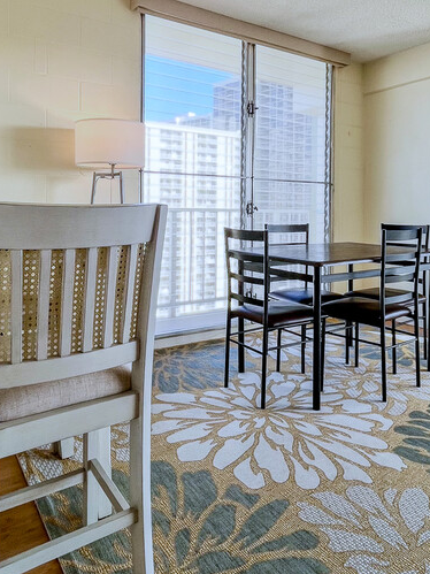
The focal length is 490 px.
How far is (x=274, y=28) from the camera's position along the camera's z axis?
4078 millimetres

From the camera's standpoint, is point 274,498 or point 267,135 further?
point 267,135

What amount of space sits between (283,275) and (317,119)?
2.55 meters

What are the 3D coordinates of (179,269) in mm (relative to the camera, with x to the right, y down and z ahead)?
(-268, -146, 3949)

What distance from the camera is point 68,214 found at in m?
1.03

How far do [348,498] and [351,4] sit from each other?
3.42 m

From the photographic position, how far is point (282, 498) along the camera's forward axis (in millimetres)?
1775

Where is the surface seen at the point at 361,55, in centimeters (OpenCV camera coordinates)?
(145, -229, 465)

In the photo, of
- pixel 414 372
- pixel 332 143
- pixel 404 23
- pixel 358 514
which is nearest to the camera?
pixel 358 514

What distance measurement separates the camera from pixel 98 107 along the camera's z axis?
3.45 meters

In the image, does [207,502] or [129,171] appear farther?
[129,171]

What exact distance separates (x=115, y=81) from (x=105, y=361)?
288 cm

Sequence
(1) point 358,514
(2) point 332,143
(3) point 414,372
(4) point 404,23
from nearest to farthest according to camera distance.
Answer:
(1) point 358,514
(3) point 414,372
(4) point 404,23
(2) point 332,143

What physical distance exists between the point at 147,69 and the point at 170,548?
321 centimetres

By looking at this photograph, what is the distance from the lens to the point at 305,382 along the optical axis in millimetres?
2985

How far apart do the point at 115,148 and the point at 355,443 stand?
2.08 meters

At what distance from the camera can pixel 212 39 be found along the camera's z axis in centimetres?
389

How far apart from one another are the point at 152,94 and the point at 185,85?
1.00ft

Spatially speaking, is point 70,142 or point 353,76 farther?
point 353,76

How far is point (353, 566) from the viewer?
143 cm

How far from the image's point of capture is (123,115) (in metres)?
3.55

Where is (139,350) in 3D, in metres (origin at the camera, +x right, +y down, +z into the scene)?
(-0.18, 0.15, 1.24)

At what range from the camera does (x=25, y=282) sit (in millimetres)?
1046
